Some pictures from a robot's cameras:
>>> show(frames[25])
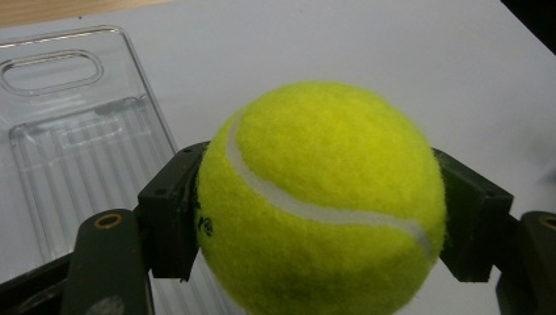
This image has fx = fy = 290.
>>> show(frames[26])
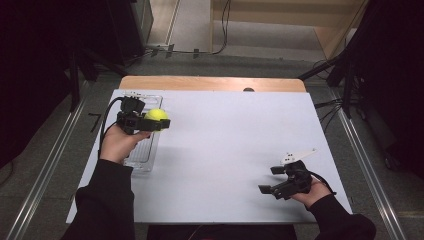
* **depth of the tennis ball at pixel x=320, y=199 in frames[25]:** 57 mm
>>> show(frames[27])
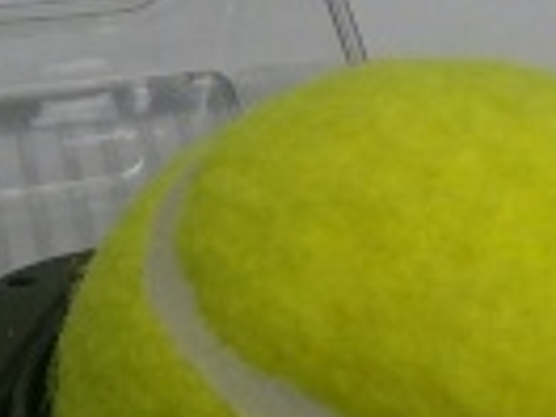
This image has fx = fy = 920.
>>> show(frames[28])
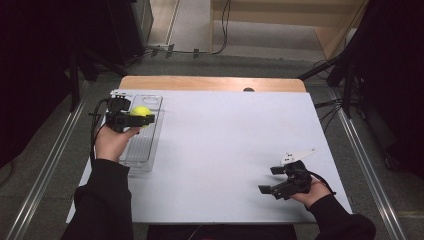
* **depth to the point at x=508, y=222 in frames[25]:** 72 mm
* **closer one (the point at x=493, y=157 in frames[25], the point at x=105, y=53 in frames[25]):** the point at x=105, y=53 in frames[25]
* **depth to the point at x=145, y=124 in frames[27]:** 248 mm
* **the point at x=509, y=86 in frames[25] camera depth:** 380 mm
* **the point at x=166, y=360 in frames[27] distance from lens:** 63 mm
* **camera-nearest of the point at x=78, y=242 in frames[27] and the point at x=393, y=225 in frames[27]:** the point at x=393, y=225 in frames[27]
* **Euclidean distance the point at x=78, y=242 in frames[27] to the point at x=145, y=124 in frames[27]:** 39 mm
